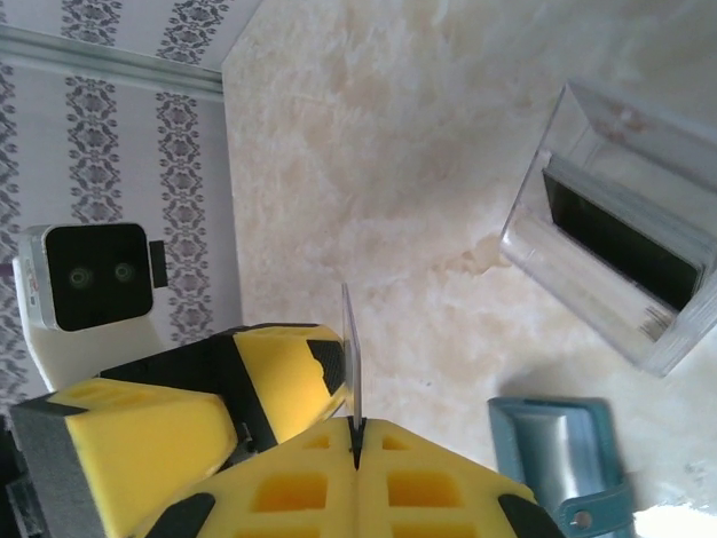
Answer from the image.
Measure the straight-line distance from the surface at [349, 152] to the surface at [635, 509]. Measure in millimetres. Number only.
385
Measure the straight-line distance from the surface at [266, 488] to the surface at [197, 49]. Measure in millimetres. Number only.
831
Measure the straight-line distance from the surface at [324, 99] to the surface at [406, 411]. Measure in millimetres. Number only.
355
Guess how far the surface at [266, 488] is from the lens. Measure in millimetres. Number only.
69
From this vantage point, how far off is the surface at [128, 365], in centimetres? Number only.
18
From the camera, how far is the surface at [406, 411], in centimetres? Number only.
42
